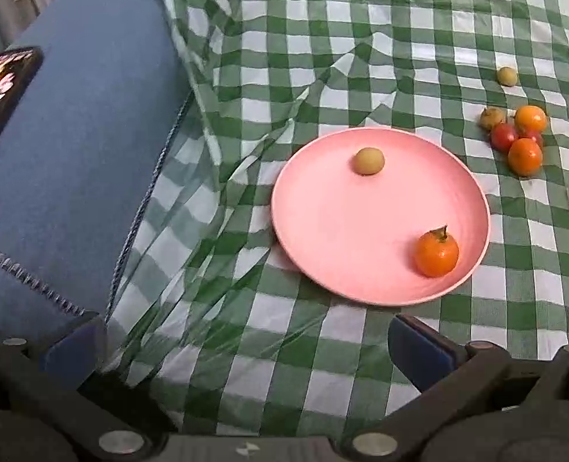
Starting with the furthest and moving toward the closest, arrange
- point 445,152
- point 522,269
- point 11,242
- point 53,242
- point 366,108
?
1. point 366,108
2. point 445,152
3. point 522,269
4. point 53,242
5. point 11,242

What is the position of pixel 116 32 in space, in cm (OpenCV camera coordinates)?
(-16.4, -19.7, 37.3)

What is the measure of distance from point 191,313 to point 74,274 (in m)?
0.101

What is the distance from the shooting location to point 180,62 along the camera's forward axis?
438 mm

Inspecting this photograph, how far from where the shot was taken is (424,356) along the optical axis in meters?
0.112

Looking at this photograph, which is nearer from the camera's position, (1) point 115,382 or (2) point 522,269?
(1) point 115,382

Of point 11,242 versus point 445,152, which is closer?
point 11,242

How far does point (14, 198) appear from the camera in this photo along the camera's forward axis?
0.245 m

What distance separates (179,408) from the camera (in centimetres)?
30.8

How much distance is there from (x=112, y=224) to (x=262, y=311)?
138mm

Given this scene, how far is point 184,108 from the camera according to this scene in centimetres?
45.5

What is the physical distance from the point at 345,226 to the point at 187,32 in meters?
0.274

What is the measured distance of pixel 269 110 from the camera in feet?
1.570

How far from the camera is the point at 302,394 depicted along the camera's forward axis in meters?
0.307

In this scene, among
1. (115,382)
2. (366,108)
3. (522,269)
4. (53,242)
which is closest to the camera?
(53,242)

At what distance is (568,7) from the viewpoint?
47.2cm

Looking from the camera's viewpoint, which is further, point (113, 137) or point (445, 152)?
point (445, 152)

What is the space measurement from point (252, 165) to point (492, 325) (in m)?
0.275

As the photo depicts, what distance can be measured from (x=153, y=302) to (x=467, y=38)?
52.0cm

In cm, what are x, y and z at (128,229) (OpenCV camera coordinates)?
(-12.9, -0.1, 34.1)

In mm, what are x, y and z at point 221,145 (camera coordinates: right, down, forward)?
(-64, -87, 435)

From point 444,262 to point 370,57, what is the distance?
313 millimetres

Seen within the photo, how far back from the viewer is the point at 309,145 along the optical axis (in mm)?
417
